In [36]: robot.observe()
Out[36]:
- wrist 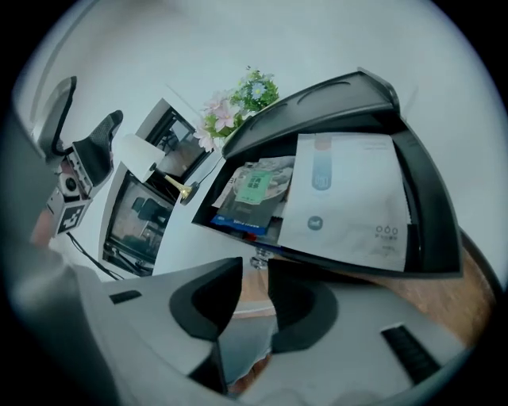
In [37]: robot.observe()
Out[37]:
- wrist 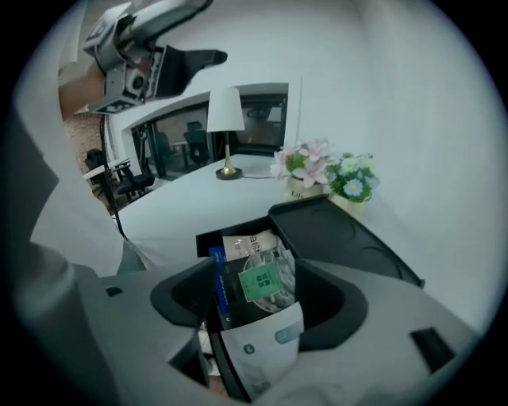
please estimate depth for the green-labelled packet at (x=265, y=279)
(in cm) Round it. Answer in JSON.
{"value_cm": 13}
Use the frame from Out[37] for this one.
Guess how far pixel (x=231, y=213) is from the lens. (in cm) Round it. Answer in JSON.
{"value_cm": 32}
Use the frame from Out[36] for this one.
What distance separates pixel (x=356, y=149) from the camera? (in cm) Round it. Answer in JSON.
{"value_cm": 8}
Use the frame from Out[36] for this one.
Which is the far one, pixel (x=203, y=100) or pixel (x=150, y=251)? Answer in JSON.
{"value": "pixel (x=150, y=251)"}
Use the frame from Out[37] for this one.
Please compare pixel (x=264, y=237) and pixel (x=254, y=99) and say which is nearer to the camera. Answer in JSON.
{"value": "pixel (x=264, y=237)"}
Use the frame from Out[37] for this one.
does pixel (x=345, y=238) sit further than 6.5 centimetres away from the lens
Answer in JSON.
{"value": true}
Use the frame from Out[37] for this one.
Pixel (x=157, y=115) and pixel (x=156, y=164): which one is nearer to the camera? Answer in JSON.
{"value": "pixel (x=157, y=115)"}
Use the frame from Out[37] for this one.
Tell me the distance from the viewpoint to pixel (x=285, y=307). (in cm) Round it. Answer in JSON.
{"value_cm": 11}
